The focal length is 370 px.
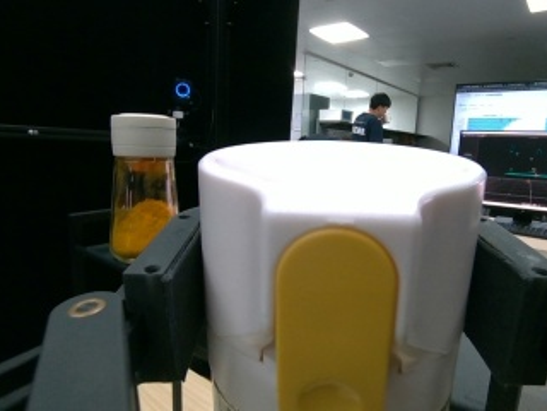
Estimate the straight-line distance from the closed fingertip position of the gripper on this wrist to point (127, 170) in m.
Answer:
0.258

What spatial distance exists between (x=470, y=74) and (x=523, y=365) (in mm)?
6134

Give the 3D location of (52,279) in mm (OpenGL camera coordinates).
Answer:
(-668, -225, -1149)

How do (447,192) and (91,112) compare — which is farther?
(91,112)

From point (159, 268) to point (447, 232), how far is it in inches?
2.21

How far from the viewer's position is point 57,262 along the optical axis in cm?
115.3

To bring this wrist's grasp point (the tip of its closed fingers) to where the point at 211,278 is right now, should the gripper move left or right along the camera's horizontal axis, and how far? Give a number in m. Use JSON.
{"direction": "left", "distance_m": 0.028}

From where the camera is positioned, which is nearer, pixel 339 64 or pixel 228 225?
pixel 228 225

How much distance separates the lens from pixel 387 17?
4.128 m

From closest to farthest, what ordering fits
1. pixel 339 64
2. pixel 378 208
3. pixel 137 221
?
pixel 378 208
pixel 137 221
pixel 339 64

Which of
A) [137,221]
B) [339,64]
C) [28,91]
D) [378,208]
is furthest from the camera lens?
[339,64]

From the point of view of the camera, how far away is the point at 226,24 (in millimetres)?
1334

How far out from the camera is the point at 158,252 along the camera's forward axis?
0.268 ft

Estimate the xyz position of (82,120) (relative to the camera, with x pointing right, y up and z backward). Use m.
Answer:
(-0.585, 0.261, -1.167)

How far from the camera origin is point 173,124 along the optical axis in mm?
330

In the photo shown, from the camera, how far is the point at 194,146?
138.8 cm

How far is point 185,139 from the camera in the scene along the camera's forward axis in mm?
1366

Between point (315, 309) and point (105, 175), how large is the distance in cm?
131.7

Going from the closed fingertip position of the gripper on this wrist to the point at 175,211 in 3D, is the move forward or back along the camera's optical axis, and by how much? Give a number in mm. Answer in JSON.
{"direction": "forward", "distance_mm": 235}

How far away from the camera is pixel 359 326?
0.207 feet

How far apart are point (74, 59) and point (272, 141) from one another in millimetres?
780

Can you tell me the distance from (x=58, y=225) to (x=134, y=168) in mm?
983

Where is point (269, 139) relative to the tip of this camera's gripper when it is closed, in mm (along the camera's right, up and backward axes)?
(-31, 291, -1485)

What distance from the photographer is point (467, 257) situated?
0.239ft

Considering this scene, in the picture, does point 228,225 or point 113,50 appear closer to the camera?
point 228,225

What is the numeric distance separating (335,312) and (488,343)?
1.64 inches

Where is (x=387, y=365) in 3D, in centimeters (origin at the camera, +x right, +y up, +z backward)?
(2.0, -2.8, -6.5)
